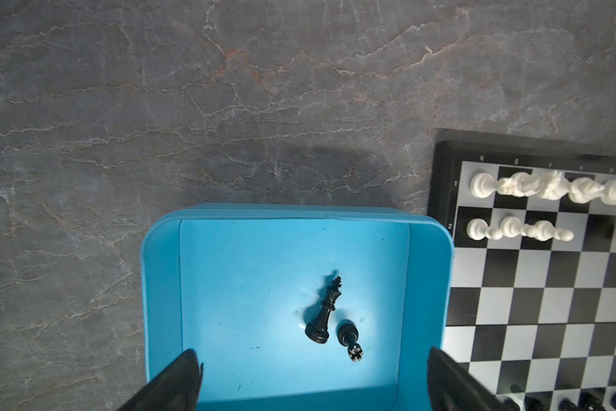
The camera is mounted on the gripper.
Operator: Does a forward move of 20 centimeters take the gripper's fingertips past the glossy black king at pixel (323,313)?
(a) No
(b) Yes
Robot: b
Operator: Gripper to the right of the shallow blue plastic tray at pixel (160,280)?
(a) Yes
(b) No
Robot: a
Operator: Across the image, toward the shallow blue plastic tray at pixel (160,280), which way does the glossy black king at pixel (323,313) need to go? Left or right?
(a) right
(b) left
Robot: b
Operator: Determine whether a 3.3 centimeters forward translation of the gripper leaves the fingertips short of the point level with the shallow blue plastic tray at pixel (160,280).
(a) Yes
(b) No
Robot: a
